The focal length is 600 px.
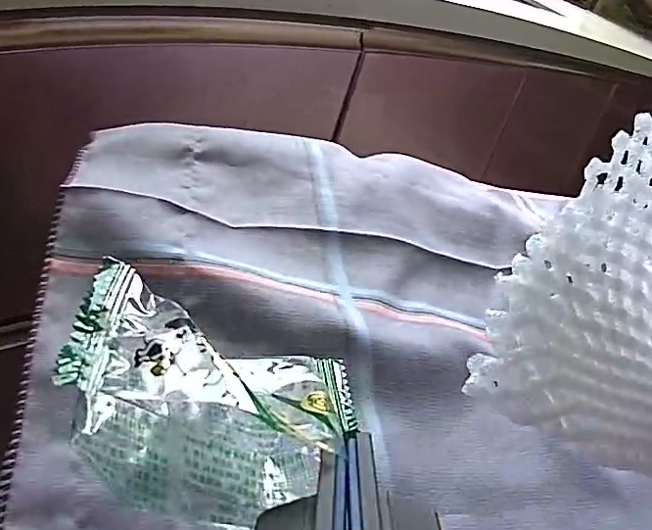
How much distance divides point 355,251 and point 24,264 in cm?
38.8

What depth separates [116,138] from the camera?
13.30 inches

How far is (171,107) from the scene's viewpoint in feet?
1.756

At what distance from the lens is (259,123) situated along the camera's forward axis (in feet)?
2.020

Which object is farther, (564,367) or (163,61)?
(163,61)

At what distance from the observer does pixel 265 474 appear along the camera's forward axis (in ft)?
0.374

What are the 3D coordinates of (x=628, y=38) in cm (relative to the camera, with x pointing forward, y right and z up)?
(131.9, 76.3, 58.6)

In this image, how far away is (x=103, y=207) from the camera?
0.264 m

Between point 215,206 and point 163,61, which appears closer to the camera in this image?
point 215,206

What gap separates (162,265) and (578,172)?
112.7cm

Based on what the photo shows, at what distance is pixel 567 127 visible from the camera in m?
1.027

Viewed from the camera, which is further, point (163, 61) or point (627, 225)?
point (163, 61)

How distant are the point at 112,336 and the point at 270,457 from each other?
42 millimetres

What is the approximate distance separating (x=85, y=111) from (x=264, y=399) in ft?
1.452

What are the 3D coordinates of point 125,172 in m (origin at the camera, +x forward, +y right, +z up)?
(0.306, -0.106, 0.050)

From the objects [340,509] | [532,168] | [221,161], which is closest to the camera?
[340,509]

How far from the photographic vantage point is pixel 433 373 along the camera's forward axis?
0.259 meters

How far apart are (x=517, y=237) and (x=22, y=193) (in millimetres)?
416

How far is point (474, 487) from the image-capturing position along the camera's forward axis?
0.221 metres

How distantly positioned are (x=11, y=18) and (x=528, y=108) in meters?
0.768

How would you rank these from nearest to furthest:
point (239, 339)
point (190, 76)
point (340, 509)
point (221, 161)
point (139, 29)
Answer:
point (340, 509) → point (239, 339) → point (221, 161) → point (139, 29) → point (190, 76)

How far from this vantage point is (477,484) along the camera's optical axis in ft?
0.731

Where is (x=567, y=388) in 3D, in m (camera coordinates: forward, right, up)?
(0.170, 0.073, -0.037)
